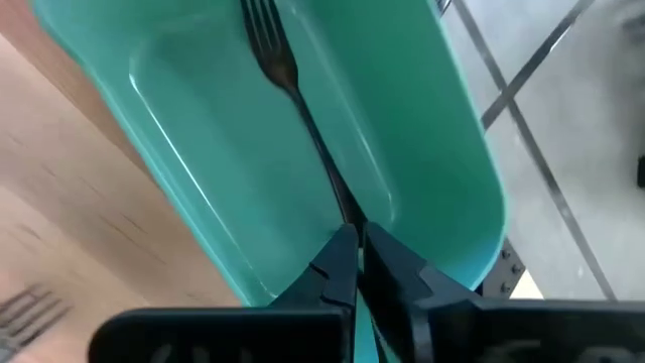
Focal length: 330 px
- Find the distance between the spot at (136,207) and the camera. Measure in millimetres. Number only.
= 165
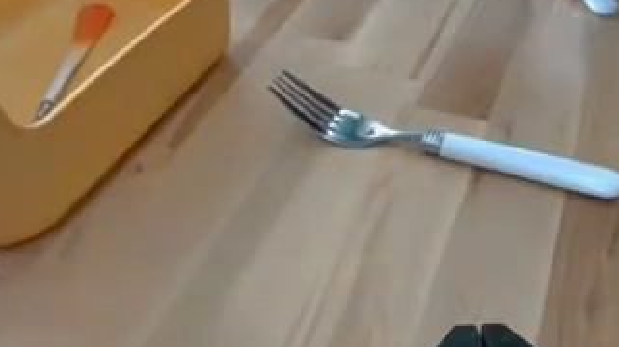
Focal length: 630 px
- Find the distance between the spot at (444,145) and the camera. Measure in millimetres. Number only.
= 289
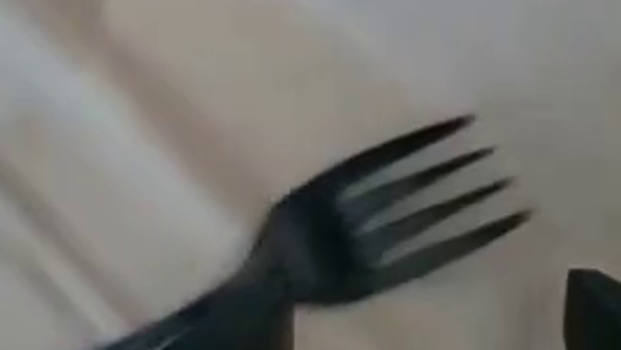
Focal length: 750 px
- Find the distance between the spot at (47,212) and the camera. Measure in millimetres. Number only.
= 178
